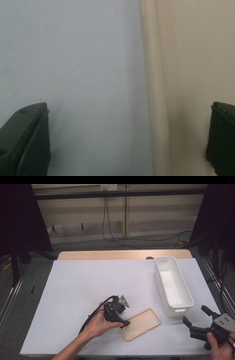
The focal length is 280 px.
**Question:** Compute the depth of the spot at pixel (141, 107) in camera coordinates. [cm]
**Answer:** About 11.4 cm

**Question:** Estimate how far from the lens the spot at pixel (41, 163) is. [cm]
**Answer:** About 7.8 cm

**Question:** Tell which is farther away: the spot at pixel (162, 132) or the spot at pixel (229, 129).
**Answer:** The spot at pixel (162, 132)

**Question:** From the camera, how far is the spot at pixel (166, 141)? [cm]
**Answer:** About 10.7 cm

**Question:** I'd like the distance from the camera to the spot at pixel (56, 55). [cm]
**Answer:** About 11.6 cm

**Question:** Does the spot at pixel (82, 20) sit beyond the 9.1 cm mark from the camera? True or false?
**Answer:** True

